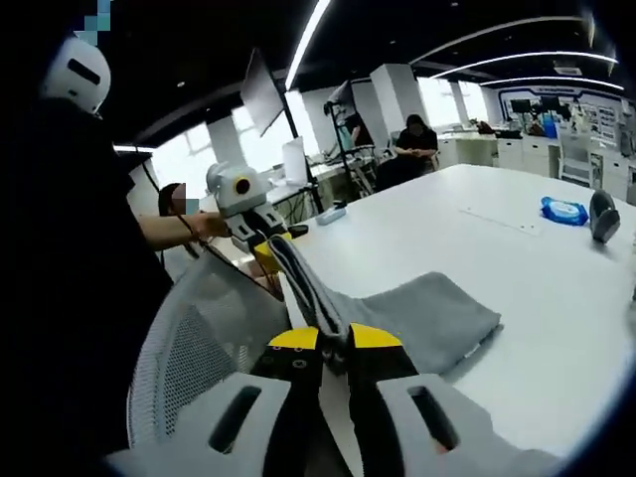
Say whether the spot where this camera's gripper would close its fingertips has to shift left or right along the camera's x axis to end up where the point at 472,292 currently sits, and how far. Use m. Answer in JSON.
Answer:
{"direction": "right", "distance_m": 0.237}

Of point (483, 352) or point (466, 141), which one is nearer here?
point (483, 352)

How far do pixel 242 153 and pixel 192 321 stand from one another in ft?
15.194

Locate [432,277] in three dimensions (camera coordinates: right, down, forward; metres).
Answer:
(0.184, 0.083, 0.338)

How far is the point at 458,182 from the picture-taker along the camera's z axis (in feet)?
2.650

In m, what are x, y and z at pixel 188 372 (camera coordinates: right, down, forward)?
(-0.157, 0.156, 0.153)

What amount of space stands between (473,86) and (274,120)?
292.73 inches

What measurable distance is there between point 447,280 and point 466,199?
1.526ft

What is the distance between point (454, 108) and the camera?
4.571 m

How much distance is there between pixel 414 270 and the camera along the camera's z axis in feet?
1.321

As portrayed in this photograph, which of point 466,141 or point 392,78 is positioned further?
point 392,78

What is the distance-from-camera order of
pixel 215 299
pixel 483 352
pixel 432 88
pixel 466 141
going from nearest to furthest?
pixel 483 352
pixel 215 299
pixel 466 141
pixel 432 88

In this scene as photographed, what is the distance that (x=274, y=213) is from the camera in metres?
0.315

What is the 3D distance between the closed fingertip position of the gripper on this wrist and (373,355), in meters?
0.054

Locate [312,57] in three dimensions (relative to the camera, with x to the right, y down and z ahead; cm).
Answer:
(-32.1, -326.4, 290.8)

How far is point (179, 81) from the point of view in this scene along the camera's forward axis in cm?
189.4

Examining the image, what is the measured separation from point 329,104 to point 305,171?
134.3 cm

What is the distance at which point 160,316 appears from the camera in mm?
177

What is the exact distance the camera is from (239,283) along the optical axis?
0.354 metres

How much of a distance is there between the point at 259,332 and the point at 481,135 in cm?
388.3

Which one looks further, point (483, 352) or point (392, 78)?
point (392, 78)

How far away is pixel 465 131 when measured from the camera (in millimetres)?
3487

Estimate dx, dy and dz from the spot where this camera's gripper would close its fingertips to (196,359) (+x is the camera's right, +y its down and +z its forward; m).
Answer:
(-0.170, 0.097, 0.050)

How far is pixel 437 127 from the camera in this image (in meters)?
4.447

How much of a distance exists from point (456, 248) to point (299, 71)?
4.504m

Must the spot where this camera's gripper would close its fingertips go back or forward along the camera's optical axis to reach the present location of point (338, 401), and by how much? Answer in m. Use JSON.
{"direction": "forward", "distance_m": 0.080}

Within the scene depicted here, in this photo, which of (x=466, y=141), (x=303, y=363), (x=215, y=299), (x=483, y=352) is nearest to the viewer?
(x=303, y=363)
